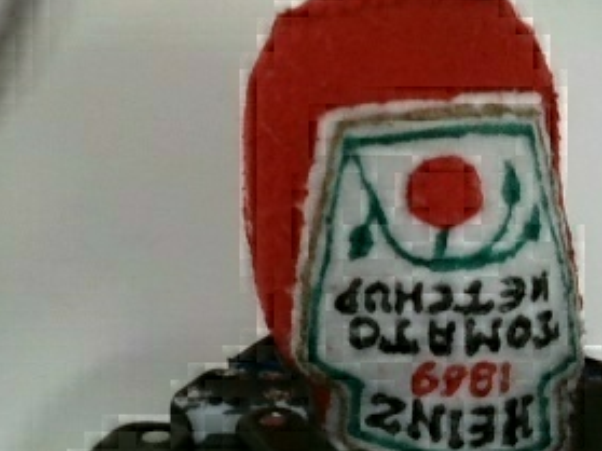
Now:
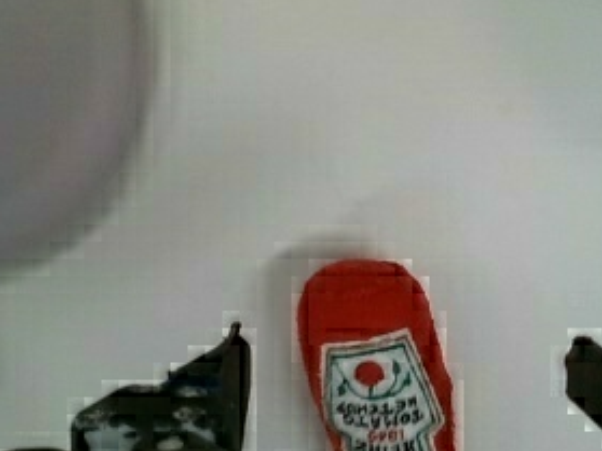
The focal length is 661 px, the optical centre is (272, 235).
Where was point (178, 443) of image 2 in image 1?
on the gripper
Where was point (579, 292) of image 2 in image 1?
out of view
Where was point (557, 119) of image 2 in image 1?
out of view
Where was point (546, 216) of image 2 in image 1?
out of view
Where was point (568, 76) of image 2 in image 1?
out of view
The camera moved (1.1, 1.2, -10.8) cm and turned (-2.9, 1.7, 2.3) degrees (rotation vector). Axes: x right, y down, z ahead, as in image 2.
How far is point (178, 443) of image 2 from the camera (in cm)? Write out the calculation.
Same point in image 1: it moves with the camera, so can't triangulate
Depth by eye ≈ 10.1 cm
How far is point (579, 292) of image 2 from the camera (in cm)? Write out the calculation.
Same point in image 1: out of view, so can't triangulate
Depth by eye ≈ 32.3 cm
